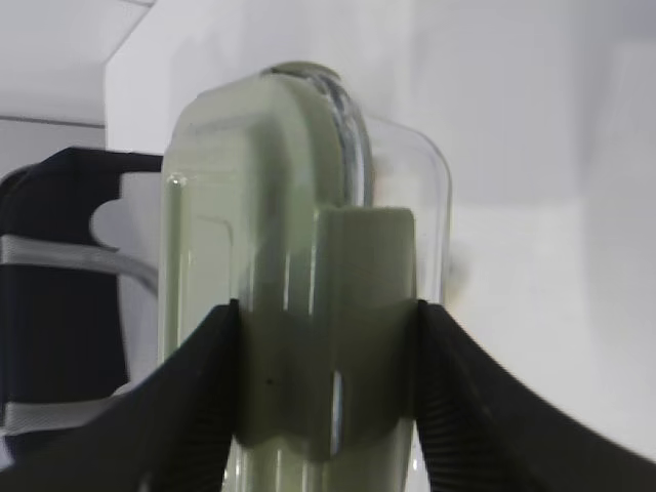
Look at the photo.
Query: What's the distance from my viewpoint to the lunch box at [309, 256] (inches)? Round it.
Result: 4 inches
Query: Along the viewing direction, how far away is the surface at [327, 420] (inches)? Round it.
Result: 4 inches
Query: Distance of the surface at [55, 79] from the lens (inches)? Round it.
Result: 39 inches
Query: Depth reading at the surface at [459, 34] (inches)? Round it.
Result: 12 inches
